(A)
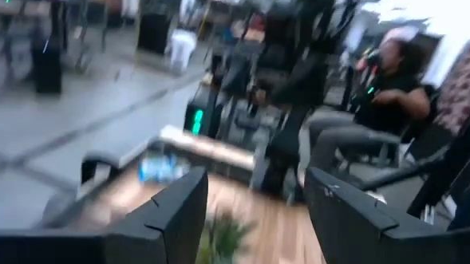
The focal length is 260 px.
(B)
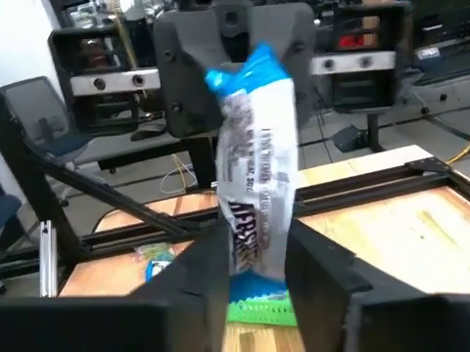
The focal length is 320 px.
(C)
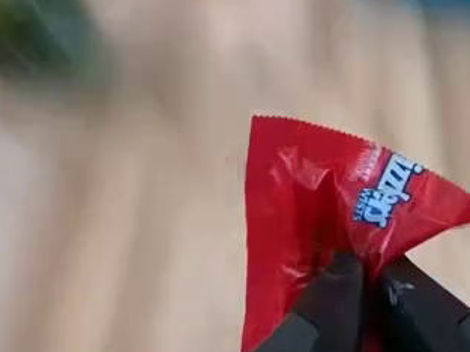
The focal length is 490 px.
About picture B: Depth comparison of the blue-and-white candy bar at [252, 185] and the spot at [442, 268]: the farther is the spot at [442, 268].
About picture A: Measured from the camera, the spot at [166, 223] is six centimetres away.
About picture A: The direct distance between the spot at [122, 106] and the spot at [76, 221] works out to two hundred ninety-three centimetres.
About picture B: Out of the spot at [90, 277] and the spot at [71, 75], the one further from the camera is the spot at [90, 277].
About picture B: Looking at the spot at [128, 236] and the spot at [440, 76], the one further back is the spot at [440, 76].
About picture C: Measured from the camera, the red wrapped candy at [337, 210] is ten centimetres away.
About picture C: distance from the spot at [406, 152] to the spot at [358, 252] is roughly thirty-six centimetres
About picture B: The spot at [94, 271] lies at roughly fifty-nine centimetres from the camera.
